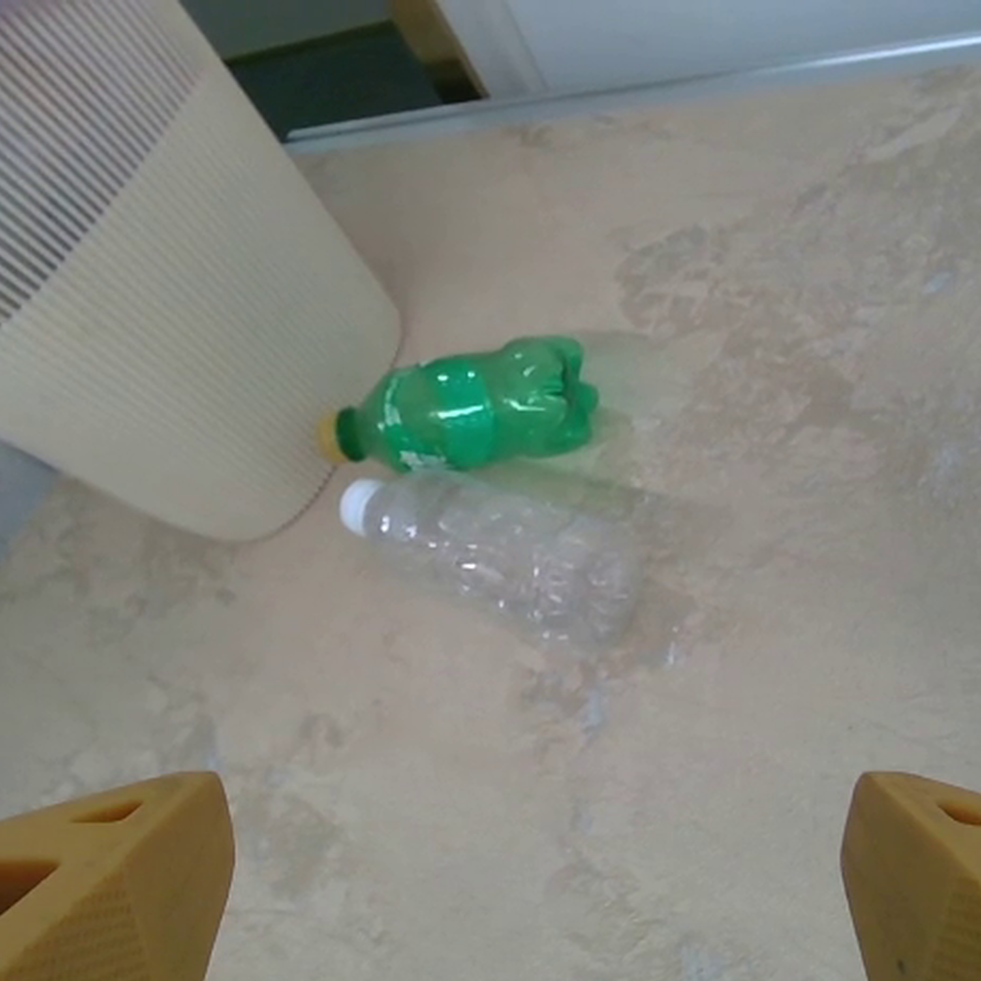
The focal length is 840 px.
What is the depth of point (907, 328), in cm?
39.2
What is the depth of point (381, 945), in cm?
35.8
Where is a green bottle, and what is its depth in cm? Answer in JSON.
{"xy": [462, 407], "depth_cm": 42.9}
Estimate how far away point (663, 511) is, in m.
0.40
